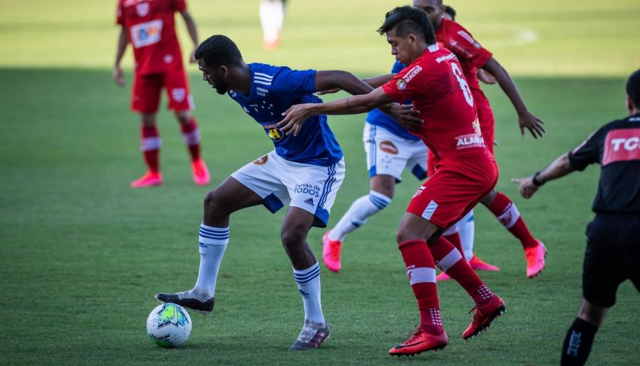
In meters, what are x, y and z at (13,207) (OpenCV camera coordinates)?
(-3.41, 0.27, 20.52)

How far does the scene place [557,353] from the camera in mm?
10891

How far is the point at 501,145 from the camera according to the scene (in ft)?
89.1

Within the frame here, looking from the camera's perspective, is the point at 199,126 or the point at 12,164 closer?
the point at 12,164

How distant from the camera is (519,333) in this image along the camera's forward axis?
11773mm

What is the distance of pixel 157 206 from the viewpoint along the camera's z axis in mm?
20922

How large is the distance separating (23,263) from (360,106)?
19.2ft

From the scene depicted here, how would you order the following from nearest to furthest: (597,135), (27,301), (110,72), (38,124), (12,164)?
(597,135) → (27,301) → (12,164) → (38,124) → (110,72)

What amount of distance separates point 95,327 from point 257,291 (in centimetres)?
223

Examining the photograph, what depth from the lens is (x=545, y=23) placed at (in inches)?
2365

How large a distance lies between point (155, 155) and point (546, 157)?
5456 mm

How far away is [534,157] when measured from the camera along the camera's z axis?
25141 millimetres

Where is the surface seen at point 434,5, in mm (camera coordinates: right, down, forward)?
(881, -1370, 14234)

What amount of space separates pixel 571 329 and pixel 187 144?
1454 cm

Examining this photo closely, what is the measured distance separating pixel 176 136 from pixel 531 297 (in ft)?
57.6

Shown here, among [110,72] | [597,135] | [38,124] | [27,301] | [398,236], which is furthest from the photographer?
[110,72]

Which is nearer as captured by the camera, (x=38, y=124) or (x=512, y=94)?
(x=512, y=94)

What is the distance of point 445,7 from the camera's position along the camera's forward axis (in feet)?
50.9

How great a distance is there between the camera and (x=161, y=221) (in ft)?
63.4

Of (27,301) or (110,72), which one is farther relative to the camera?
(110,72)

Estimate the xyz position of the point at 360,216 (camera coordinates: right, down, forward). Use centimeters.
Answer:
(35, 29, 1598)

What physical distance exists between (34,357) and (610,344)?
3.45 m

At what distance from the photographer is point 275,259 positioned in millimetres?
16328
